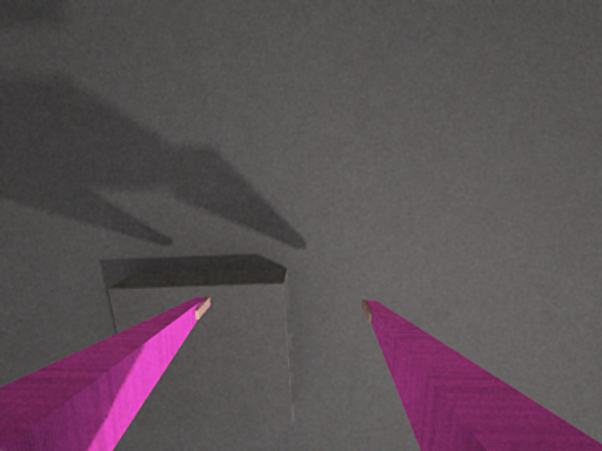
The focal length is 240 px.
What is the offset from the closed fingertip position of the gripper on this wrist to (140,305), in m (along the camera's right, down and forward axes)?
(-0.100, 0.011, 0.026)

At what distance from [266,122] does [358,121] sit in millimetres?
62

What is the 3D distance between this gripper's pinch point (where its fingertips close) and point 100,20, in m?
0.214

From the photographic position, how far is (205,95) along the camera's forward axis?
16.4 cm

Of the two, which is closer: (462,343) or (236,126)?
(236,126)

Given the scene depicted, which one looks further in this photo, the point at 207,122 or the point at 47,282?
the point at 47,282

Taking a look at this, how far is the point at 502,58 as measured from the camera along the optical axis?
15.4cm

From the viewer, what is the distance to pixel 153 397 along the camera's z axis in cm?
18.0

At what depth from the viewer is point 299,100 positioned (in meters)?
0.163

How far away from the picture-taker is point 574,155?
0.164 meters

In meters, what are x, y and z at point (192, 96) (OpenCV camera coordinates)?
(-0.073, -0.087, 0.164)

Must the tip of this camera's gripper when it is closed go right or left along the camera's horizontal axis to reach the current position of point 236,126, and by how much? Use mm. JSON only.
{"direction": "left", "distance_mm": 35}

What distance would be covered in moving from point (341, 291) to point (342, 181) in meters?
0.084

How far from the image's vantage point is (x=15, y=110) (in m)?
0.170

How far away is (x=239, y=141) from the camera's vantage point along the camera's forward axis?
0.169 metres

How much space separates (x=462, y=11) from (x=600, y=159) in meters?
0.134

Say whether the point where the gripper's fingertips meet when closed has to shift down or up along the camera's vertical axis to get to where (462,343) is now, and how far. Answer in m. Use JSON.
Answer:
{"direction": "down", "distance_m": 0.049}

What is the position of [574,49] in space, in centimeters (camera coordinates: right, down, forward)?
(17.0, -10.9, 15.2)

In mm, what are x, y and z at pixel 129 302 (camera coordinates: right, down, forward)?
(-116, 52, 165)

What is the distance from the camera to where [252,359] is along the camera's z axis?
0.171 m

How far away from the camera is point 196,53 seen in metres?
0.159

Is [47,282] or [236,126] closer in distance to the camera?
[236,126]

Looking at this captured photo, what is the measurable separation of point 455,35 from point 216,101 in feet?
0.517

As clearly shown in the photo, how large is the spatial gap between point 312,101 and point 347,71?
29 millimetres

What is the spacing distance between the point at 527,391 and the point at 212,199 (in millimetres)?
294
